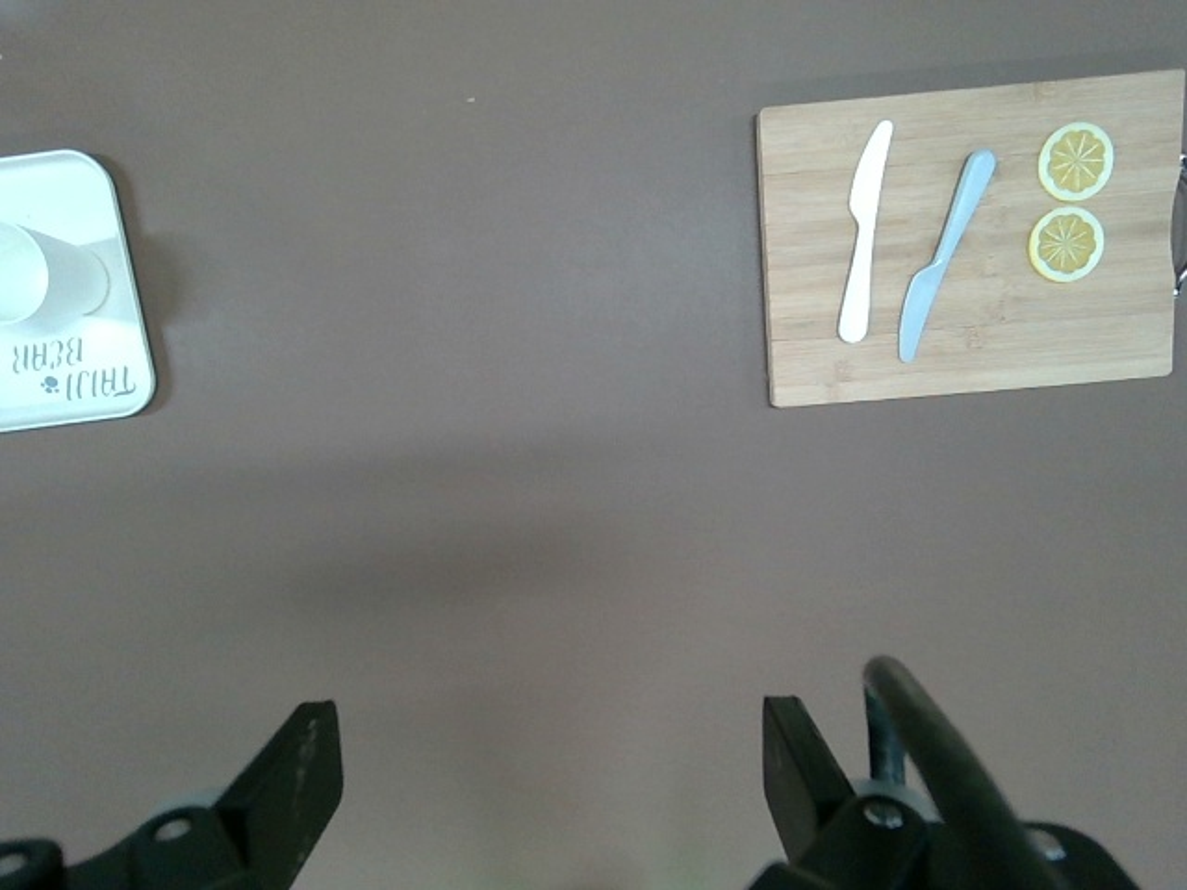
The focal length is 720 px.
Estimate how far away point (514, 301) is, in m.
0.599
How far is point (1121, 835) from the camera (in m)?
0.656
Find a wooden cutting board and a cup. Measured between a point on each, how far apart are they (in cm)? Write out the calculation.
Wooden cutting board: at (1008, 329), depth ≈ 58.3 cm
Cup: at (51, 279), depth ≈ 55.3 cm
Gap in the image plane ≈ 76.2 cm
Depth gap = 58.3 - 55.3 = 3.0 cm
Distance = √(gap in the image plane² + depth gap²) = √(76.2² + 3.0²) = 76.3 cm
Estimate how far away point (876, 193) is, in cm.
56.6
